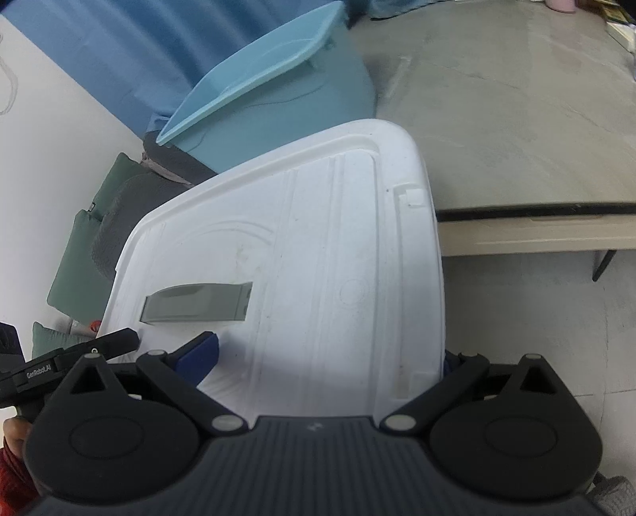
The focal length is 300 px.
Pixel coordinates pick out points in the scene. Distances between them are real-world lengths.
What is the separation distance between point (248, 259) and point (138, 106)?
3.386ft

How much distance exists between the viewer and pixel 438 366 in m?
0.089

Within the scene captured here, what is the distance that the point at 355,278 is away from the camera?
127 mm

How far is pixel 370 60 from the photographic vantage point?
1.480 ft

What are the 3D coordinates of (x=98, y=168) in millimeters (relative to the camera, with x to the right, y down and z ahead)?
(-1199, -553, 1219)

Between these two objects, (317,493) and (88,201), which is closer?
(317,493)

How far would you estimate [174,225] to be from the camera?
0.231m

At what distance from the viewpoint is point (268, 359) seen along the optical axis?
13.0 centimetres

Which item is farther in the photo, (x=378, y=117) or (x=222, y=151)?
(x=378, y=117)

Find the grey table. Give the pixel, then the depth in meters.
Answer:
[517,119], 0.235 meters

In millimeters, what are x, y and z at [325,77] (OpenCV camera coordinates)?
(7, -184, 241)

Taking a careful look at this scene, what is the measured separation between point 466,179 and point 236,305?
230mm

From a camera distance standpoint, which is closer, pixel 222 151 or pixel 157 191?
pixel 222 151

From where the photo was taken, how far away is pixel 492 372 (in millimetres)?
80

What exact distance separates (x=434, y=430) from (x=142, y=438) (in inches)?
2.45

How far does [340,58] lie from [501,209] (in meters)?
0.234

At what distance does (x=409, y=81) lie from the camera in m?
0.366

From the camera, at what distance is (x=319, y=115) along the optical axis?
0.849ft
